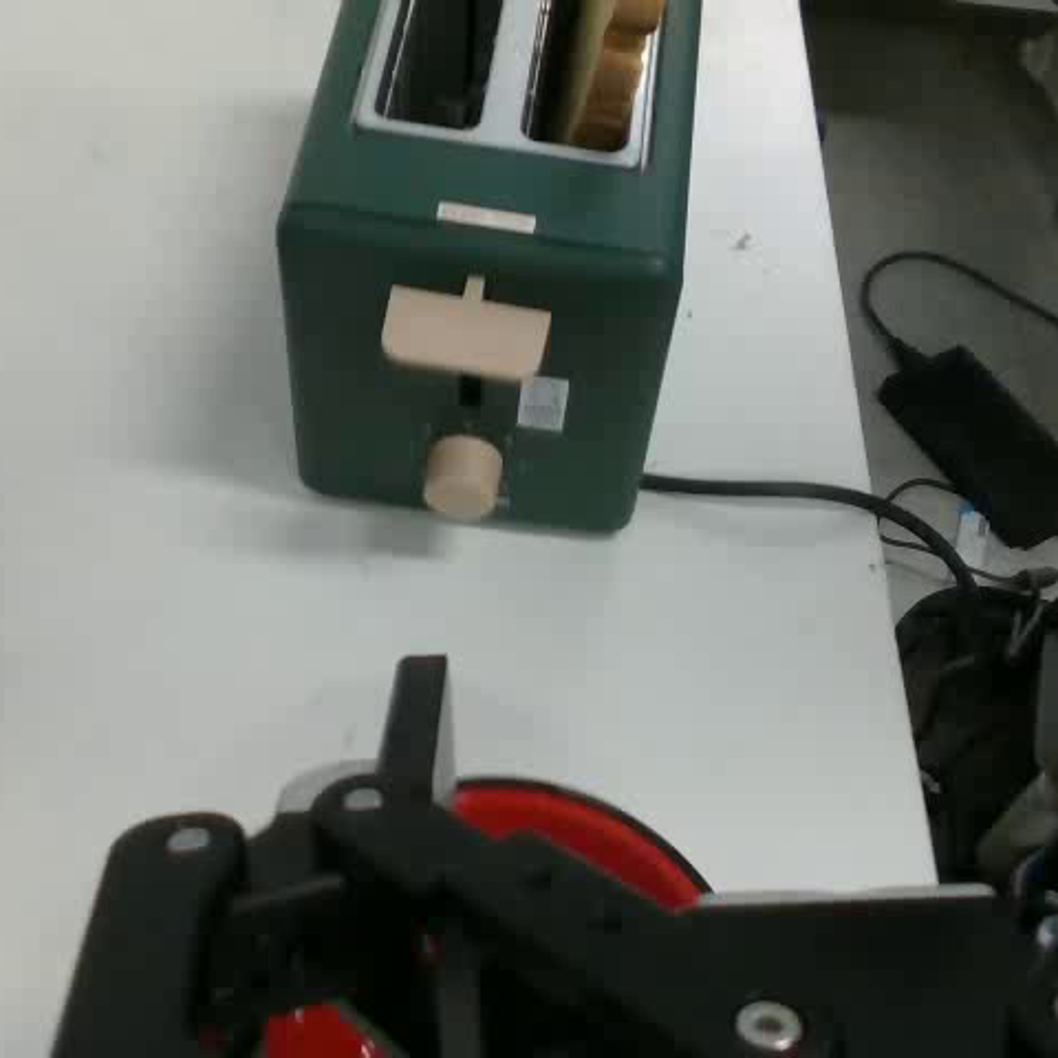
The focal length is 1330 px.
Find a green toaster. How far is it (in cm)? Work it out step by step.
Position in the image: (483, 270)
Edge pixels: (277, 239), (682, 268)
Span in the image = √((682 - 277)² + (268 - 239)²) = 406 px
True span ≈ 12.3 cm
Depth = focal length · true span / span in the image = 1330 · 12.3 / 406 = 40.3 cm
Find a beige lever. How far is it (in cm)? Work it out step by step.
Position in the image: (435, 331)
Edge pixels: (387, 314), (546, 337)
Span in the image = √((546 - 387)² + (337 - 314)²) = 161 px
True span ≈ 4.8 cm
Depth = focal length · true span / span in the image = 1330 · 4.8 / 161 = 39.7 cm
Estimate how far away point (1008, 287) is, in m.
1.409
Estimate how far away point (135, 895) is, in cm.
11.9
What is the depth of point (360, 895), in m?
0.130
